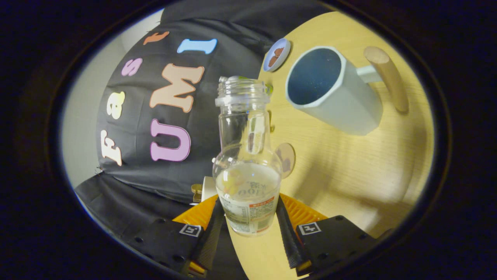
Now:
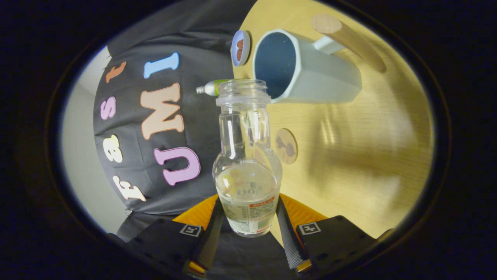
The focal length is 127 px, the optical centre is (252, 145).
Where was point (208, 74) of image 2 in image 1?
[234, 70]
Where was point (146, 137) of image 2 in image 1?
[152, 105]
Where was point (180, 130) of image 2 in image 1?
[186, 110]
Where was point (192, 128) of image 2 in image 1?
[198, 113]
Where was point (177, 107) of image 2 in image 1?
[192, 89]
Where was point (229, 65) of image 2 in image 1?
[258, 68]
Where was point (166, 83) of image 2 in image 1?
[194, 63]
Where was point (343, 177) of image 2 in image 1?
[326, 204]
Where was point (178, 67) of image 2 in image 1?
[211, 53]
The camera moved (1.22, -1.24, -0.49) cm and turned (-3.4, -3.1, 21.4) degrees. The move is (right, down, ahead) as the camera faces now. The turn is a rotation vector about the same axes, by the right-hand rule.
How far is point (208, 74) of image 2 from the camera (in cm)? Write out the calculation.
Same point in image 1: (234, 70)
Lens distortion: too large to triangulate
Depth: about 63.0 cm
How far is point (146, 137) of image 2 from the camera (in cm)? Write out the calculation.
Same point in image 1: (152, 105)
Lens distortion: too large to triangulate
Depth: about 61.2 cm
